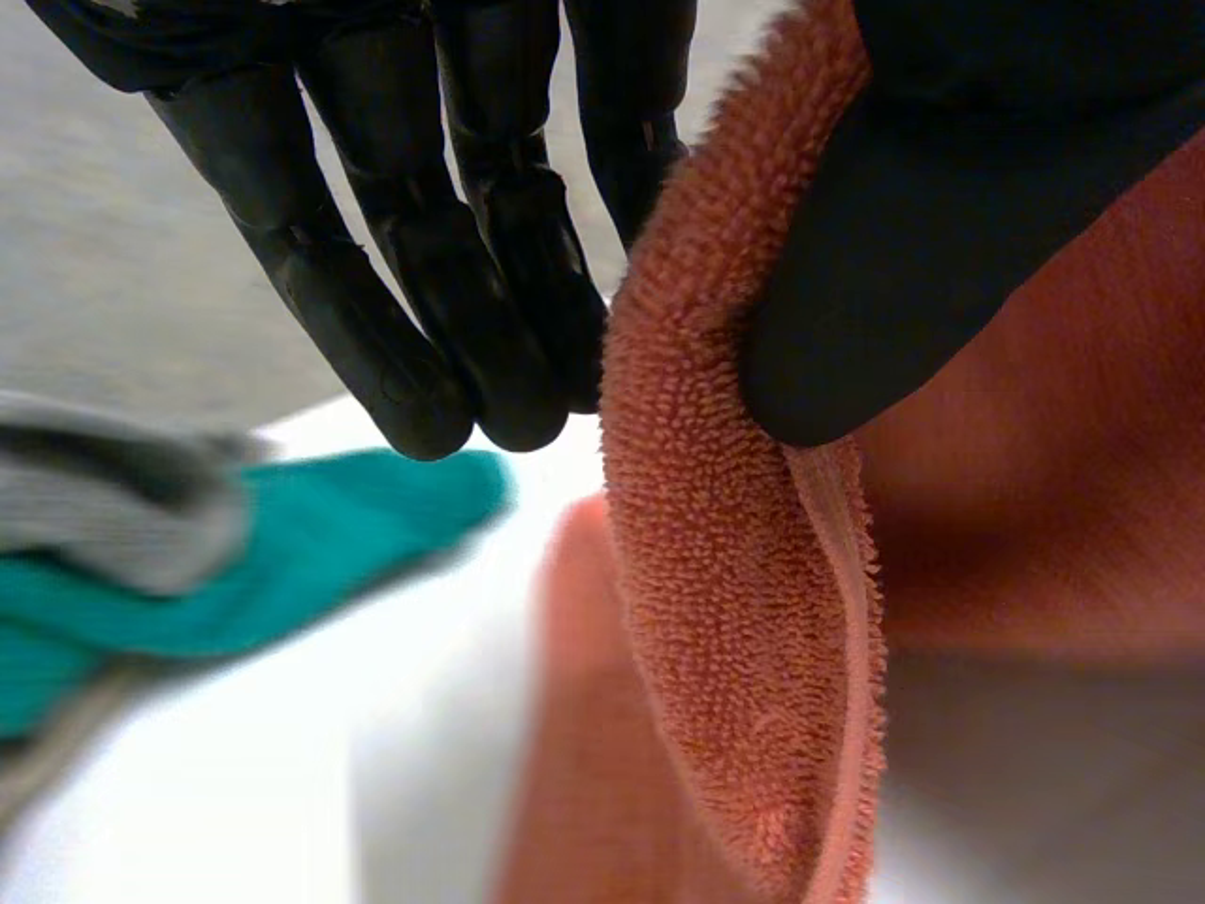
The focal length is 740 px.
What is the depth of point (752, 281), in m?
0.081
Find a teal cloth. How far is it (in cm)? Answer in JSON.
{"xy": [285, 547], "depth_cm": 30.7}
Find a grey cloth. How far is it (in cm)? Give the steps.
Pixel: (104, 498)
Endpoints: (104, 578), (134, 422)
Apparent size = √((134 − 104)² + (578 − 422)²) = 159 px
Real size ≈ 5.5 cm
Depth = focal length × real size / apparent size = 740 × 5.5 / 159 = 25.6 cm
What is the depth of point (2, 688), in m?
0.227
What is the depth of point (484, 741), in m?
0.219
